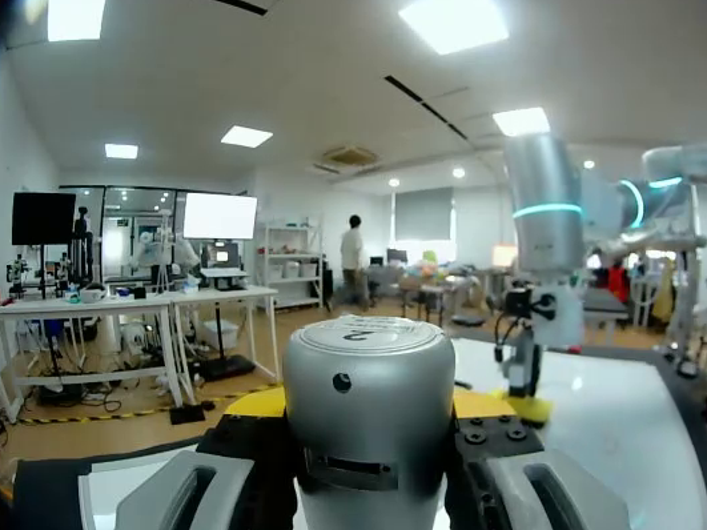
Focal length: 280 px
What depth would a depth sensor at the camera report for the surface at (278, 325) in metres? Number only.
3.84
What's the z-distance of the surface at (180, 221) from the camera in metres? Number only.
4.98
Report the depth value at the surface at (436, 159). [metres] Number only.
4.14
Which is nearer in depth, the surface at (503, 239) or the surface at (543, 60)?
surface at (543, 60)
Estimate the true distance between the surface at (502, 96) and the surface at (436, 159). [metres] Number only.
1.95
